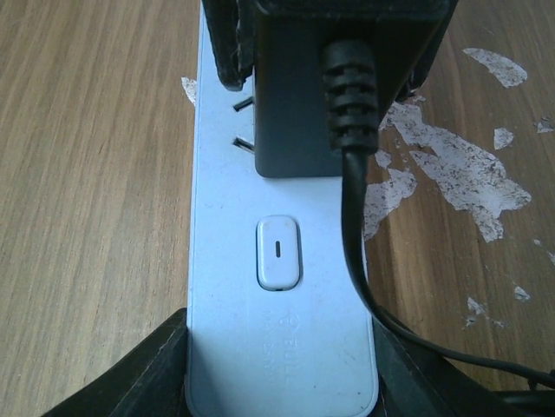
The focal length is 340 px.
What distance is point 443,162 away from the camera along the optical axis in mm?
125

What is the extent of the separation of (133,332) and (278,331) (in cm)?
5.3

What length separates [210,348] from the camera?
0.255ft

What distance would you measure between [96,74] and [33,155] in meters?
0.042

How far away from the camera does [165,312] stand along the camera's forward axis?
10.7 cm

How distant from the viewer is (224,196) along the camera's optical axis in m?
0.092

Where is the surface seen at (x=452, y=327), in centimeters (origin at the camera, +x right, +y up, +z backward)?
(5.3, -3.6, -10.4)

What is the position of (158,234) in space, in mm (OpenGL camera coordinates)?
(-41, -9, -116)

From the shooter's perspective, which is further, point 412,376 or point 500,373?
point 500,373

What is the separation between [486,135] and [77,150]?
0.515ft

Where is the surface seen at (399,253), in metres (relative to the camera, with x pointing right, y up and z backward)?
(0.040, -0.014, -0.113)

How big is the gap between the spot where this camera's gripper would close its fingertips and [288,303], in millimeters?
17

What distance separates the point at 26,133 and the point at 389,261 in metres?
0.146

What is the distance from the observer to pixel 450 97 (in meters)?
0.135

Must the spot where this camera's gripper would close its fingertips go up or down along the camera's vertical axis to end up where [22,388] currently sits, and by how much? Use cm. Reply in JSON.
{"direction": "down", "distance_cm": 2.0}

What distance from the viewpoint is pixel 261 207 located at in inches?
3.57

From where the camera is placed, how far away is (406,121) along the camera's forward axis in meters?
0.131

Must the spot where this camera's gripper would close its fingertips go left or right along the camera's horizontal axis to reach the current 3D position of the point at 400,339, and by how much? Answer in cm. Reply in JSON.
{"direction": "right", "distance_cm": 2.6}

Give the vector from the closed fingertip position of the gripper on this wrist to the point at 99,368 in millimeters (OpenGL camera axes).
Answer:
(-55, -15, -6)

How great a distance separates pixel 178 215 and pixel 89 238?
0.102ft

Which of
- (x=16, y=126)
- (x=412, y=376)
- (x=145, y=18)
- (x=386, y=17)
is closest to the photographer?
(x=386, y=17)

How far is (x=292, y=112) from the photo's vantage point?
63 mm

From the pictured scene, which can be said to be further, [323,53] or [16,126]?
[16,126]

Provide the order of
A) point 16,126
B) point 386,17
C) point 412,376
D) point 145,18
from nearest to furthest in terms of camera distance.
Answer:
point 386,17, point 412,376, point 16,126, point 145,18

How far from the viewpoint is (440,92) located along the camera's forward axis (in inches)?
5.36

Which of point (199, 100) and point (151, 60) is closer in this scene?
point (199, 100)

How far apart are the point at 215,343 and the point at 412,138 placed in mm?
101
